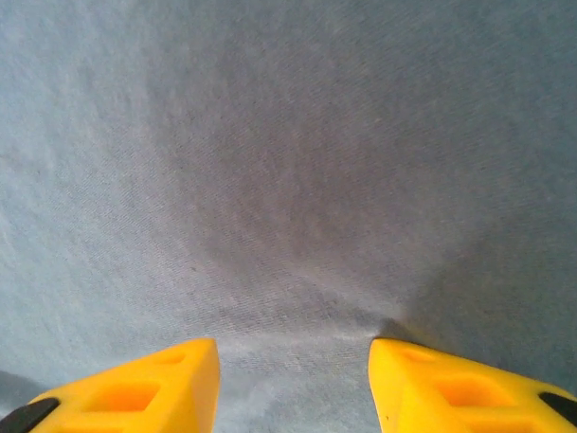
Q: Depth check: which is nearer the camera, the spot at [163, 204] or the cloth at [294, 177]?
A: the cloth at [294, 177]
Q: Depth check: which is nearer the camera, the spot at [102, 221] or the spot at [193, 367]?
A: the spot at [193, 367]
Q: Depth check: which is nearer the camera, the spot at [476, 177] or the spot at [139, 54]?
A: the spot at [476, 177]
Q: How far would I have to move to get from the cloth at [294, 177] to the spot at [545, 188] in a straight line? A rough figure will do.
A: 5 centimetres
